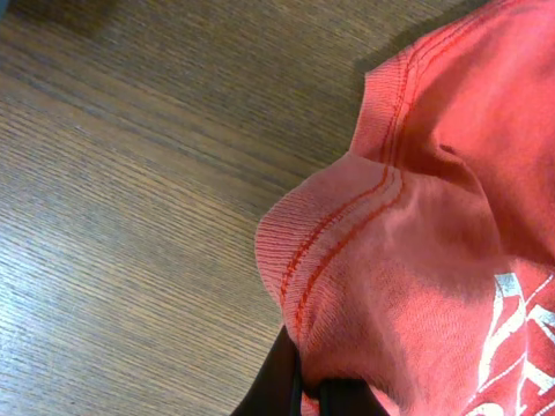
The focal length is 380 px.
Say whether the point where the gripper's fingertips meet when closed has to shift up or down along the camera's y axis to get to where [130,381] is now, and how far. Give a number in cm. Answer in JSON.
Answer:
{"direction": "down", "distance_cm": 5.1}

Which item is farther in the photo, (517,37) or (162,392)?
(162,392)

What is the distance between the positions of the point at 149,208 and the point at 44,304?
68 millimetres

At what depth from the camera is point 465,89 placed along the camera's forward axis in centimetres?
16.5

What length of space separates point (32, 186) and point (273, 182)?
0.362ft

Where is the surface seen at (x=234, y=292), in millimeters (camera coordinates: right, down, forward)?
(-20, 41, 185)

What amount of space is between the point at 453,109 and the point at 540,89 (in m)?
0.05

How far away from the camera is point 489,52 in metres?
0.16

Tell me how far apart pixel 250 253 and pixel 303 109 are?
0.240ft

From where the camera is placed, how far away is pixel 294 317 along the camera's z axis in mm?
82

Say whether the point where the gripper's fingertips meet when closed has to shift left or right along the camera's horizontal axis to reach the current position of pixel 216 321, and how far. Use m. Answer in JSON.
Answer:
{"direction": "left", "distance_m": 0.038}

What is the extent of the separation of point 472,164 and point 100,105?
17.5 cm

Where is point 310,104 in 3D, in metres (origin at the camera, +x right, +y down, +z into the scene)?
(0.016, -0.049, 0.176)

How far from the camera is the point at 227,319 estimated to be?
0.610 ft

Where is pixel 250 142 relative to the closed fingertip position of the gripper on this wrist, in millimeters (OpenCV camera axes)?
(-21, -65, 84)

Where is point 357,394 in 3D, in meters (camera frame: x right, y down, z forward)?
(0.013, 0.030, 0.059)

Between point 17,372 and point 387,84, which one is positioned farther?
point 17,372

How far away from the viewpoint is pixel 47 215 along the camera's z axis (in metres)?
0.18

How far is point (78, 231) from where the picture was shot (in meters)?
0.18

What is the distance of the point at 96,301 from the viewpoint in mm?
187

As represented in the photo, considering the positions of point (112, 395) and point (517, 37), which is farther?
point (112, 395)

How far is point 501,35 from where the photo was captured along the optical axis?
16.3cm

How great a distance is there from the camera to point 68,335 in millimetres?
189

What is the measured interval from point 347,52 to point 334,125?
0.113ft

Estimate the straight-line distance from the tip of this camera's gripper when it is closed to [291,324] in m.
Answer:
0.02
